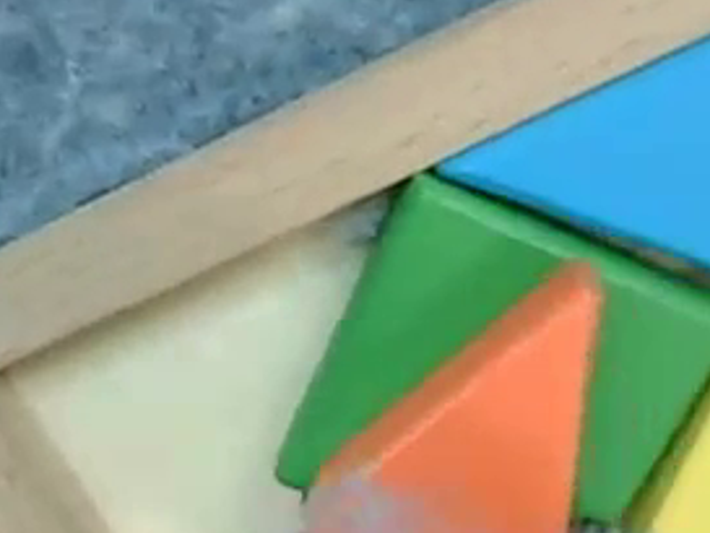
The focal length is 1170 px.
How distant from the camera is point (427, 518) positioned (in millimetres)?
105

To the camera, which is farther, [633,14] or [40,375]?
[40,375]

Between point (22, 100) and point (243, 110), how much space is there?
0.021m

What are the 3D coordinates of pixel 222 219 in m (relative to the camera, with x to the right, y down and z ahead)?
(-0.012, -0.004, 0.110)

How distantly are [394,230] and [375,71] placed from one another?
1.4 cm

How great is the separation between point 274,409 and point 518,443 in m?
0.029

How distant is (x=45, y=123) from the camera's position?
0.381ft

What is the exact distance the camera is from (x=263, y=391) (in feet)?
0.398

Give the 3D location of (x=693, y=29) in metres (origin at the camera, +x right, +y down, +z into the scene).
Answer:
(0.029, -0.020, 0.102)

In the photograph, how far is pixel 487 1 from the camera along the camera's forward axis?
0.110 m

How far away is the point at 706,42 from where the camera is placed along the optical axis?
4.01 inches

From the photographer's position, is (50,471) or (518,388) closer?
(518,388)

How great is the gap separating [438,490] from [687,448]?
27mm

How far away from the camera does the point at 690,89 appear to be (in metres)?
0.103

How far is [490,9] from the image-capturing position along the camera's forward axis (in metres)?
0.104

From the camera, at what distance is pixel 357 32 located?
0.366 ft

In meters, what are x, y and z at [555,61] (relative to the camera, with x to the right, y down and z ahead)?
(0.017, -0.017, 0.103)

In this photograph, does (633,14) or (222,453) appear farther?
(222,453)

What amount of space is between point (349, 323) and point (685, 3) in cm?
4.1

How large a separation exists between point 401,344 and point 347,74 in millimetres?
26

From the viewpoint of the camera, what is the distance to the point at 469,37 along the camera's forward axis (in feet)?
0.337
